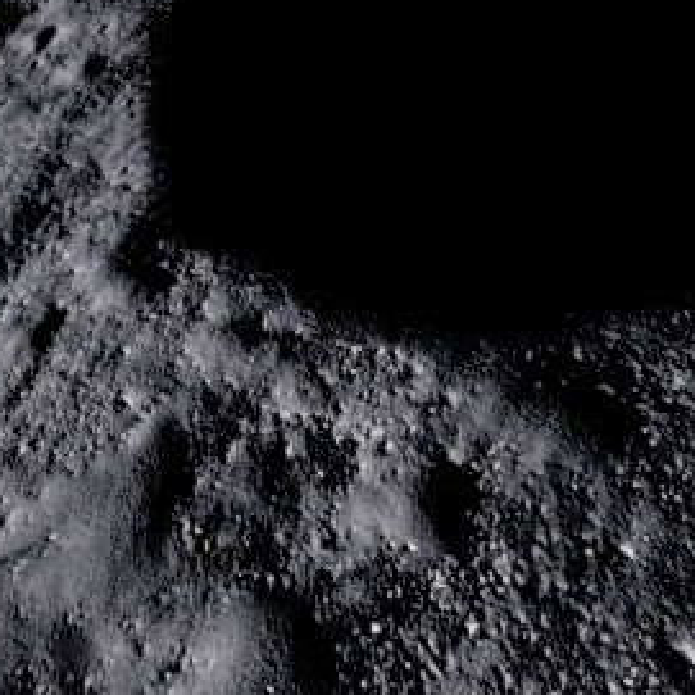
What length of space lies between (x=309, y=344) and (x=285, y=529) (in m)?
1.58

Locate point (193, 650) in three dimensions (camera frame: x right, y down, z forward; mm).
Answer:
(-860, 1669, 4631)

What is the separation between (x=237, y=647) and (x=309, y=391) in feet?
6.07

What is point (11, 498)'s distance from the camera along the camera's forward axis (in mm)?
5814

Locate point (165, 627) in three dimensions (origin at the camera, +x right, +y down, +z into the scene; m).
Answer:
(-1.05, 1.59, 4.78)

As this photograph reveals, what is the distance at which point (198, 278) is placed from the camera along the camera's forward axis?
711cm

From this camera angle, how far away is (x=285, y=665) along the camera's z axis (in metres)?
4.43

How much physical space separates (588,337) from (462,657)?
7.29ft

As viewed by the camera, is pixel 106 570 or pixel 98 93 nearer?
pixel 106 570

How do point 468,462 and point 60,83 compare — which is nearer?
point 468,462

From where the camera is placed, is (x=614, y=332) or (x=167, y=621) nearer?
(x=167, y=621)

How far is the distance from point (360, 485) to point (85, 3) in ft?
36.9

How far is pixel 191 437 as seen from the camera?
5.79 metres

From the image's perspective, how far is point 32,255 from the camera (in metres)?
8.15

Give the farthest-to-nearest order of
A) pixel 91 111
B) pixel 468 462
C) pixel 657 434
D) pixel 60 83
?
pixel 60 83 → pixel 91 111 → pixel 468 462 → pixel 657 434

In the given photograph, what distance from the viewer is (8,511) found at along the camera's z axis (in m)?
5.73

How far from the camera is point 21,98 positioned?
36.9 feet

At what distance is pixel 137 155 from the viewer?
9122mm

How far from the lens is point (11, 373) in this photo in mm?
6843

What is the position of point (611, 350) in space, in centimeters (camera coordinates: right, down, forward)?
(167, 0, 523)

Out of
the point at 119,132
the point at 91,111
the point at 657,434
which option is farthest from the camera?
the point at 91,111

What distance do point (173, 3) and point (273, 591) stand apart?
10299 millimetres

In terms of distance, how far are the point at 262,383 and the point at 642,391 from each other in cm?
259
